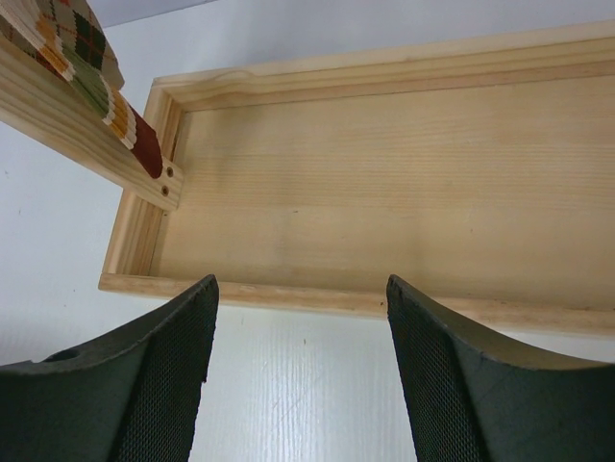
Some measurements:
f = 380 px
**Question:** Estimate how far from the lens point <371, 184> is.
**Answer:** It's about 13.9 in away.

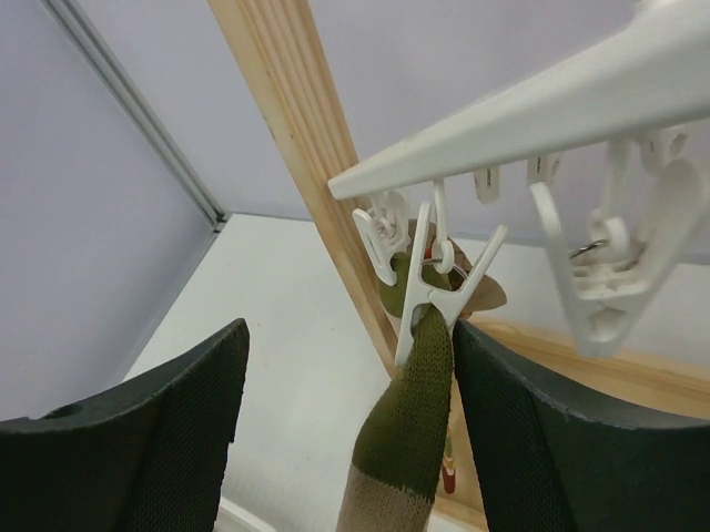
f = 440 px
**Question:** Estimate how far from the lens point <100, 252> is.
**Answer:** It's about 28.9 in away.

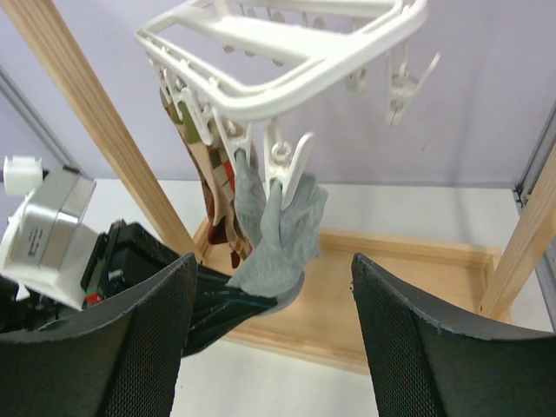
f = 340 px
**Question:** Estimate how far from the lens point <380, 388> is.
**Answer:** It's about 4.1 in away.

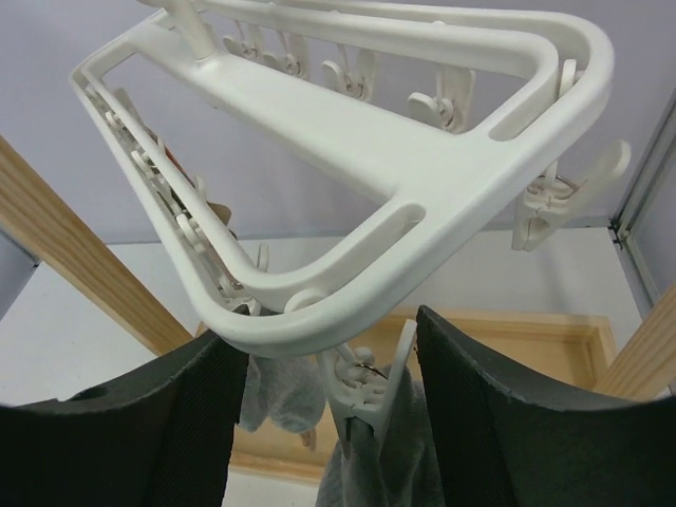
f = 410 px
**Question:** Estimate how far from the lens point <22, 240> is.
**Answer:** It's about 13.5 in away.

